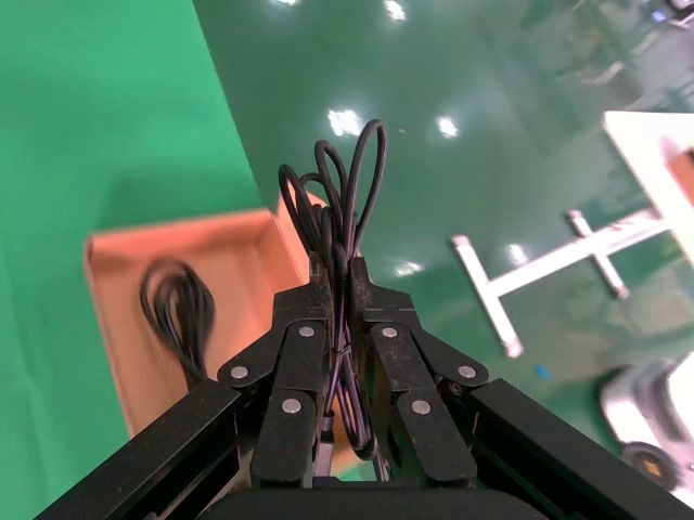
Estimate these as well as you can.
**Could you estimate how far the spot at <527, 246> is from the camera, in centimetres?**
Somewhere near 158.9cm.

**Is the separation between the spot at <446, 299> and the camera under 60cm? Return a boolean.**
false

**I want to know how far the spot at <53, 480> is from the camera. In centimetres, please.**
That's 31.1cm.

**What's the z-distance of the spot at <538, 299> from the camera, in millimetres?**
About 1478mm.

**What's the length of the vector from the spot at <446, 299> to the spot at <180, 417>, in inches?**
About 48.8in.

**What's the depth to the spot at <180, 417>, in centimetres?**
Estimated at 8.7cm.

